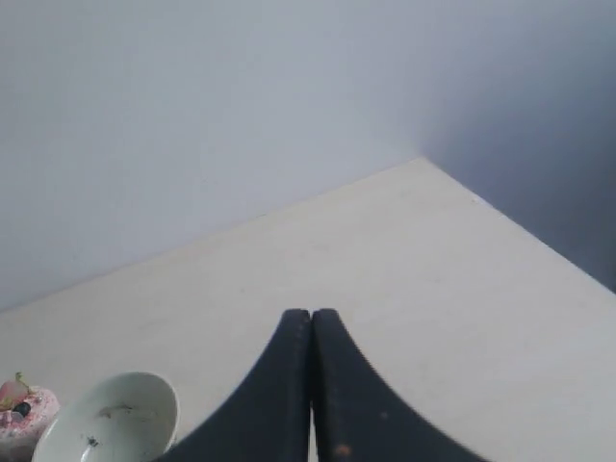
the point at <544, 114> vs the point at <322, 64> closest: point at <322, 64>
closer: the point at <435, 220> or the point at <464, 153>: point at <435, 220>
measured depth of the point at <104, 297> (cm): 66.7
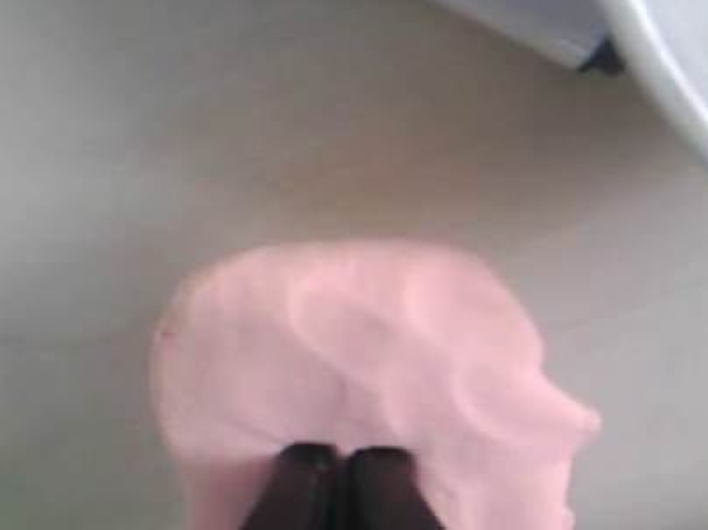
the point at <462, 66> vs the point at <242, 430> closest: point at <242, 430>
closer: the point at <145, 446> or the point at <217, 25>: point at <217, 25>
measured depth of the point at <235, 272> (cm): 11.1
